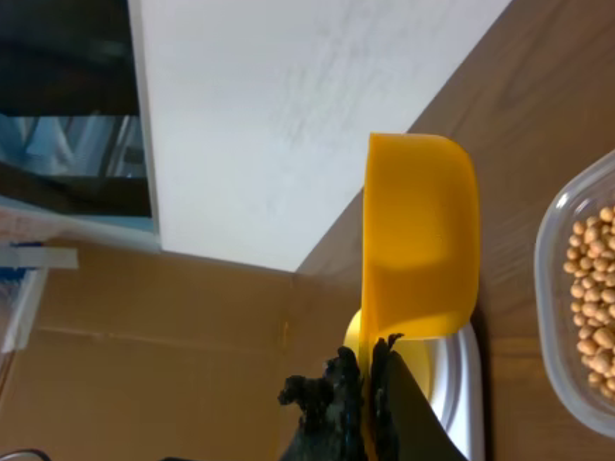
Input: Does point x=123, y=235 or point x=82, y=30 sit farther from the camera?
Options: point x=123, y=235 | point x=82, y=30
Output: point x=123, y=235
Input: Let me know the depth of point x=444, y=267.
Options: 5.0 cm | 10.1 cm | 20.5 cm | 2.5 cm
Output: 10.1 cm
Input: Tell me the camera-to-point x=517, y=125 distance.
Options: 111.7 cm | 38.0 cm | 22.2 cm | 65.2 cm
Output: 38.0 cm
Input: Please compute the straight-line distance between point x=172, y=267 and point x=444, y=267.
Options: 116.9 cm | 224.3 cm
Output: 116.9 cm
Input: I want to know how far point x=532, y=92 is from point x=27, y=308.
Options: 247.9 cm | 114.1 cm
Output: 114.1 cm
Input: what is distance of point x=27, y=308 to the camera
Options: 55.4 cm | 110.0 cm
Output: 110.0 cm
